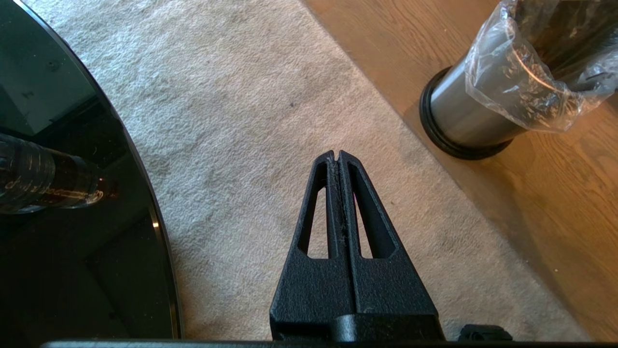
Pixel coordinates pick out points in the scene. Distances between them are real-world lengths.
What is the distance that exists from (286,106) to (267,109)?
4.6 cm

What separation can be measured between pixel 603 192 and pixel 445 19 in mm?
549

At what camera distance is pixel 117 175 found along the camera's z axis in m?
0.257

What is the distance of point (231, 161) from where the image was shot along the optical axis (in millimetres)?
709

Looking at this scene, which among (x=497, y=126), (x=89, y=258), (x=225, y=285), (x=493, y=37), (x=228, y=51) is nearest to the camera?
(x=89, y=258)

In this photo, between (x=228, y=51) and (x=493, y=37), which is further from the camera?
(x=228, y=51)

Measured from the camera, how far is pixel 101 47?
2.487 ft

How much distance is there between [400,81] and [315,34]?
239 mm

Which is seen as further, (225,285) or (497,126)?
(225,285)

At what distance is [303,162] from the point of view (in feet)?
2.333

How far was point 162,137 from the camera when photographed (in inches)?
28.20

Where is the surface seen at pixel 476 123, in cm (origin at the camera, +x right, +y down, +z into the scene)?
(31.8, -10.9, 59.6)

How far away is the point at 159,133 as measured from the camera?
719 millimetres

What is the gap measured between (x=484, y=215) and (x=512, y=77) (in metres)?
0.360

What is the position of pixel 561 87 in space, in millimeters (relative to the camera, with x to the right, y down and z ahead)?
(334, -123, 414)

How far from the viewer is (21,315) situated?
0.238 meters

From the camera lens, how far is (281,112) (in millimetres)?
733

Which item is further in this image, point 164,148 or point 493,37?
point 164,148

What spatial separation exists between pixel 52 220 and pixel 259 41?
0.641 meters

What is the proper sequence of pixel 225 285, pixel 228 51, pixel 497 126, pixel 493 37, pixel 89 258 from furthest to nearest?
pixel 228 51 → pixel 225 285 → pixel 497 126 → pixel 493 37 → pixel 89 258

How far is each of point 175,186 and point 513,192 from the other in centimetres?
75.8

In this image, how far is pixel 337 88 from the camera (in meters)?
0.748

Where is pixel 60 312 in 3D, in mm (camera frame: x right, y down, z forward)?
(-189, 100, 239)
